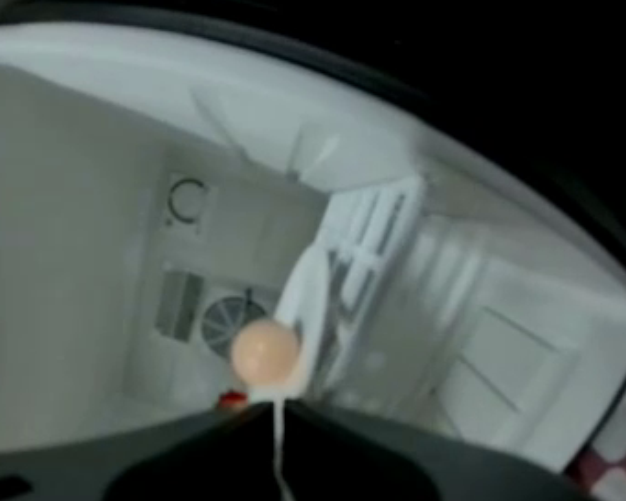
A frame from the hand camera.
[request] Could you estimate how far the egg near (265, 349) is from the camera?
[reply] 144 millimetres
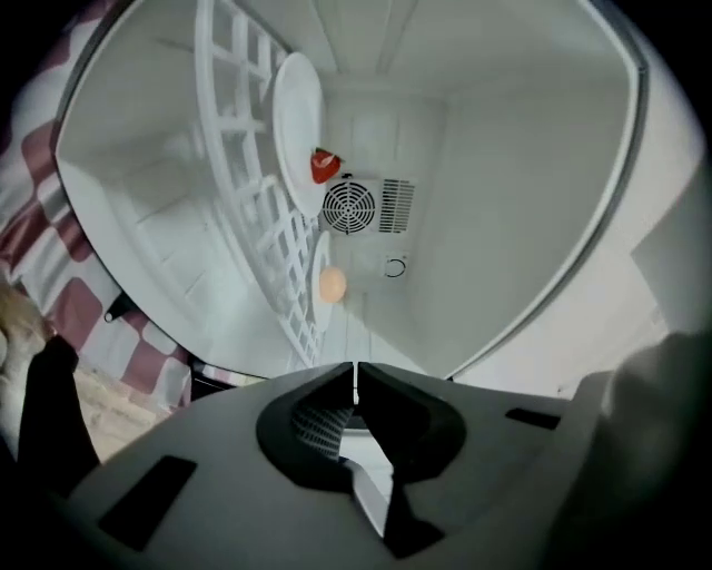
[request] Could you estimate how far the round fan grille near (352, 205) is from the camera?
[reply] 232 millimetres
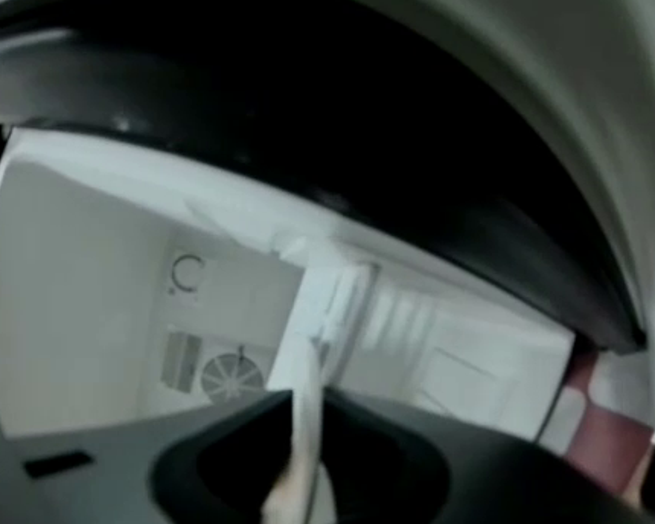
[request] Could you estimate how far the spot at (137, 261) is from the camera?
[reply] 189 millimetres
